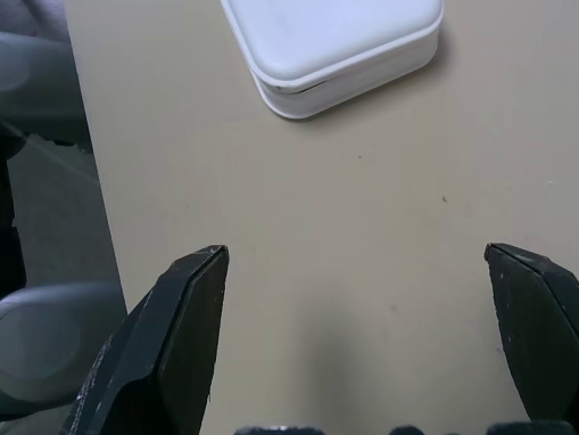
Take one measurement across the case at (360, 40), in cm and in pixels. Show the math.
True size ≈ 8.9 cm
Endpoints: (237, 40), (437, 40)
Apparent size = 437 - 237 = 200 px
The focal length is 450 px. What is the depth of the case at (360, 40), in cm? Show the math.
Depth = focal length × true size / apparent size = 450 × 8.9 / 200 = 20.0 cm
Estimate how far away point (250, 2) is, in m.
0.20
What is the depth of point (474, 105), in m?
0.20
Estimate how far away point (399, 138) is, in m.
0.20
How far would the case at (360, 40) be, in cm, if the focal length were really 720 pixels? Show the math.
Depth = focal length × true size / apparent size = 720 × 8.9 / 200 = 32.0 cm
